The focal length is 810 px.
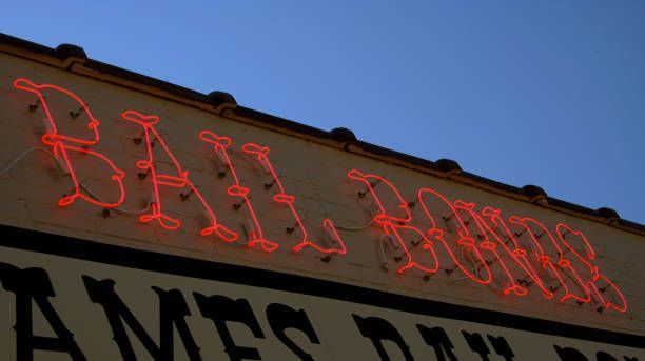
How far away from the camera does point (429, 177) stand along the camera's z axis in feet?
24.7

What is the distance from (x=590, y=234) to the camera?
333 inches

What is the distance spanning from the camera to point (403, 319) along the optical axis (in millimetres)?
5676

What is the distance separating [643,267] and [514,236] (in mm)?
1947

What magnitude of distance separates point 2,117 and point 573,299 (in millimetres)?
5025

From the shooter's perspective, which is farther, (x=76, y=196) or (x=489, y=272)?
(x=489, y=272)

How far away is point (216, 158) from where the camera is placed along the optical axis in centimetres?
591

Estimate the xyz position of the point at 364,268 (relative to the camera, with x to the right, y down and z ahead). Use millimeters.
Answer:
(309, 656, 6000)

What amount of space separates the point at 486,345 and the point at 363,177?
1750 mm

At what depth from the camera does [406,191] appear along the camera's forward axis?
7.12m

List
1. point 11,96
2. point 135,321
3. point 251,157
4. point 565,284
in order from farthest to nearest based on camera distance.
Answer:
point 565,284 > point 251,157 > point 11,96 > point 135,321

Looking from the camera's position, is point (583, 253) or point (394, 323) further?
point (583, 253)

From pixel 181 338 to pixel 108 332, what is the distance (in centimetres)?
44

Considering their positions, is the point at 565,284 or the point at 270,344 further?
the point at 565,284

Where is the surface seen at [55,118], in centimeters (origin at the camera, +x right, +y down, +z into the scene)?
(-174, -40, 526)

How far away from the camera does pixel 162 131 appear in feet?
19.1

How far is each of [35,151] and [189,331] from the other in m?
1.48

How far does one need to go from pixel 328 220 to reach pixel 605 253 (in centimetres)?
364

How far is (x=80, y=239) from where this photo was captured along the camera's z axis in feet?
15.0

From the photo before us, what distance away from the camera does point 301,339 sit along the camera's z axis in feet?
16.2

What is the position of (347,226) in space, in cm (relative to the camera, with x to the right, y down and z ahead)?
(19, 36, 625)

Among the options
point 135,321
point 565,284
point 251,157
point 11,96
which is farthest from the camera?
point 565,284

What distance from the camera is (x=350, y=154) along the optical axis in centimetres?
706
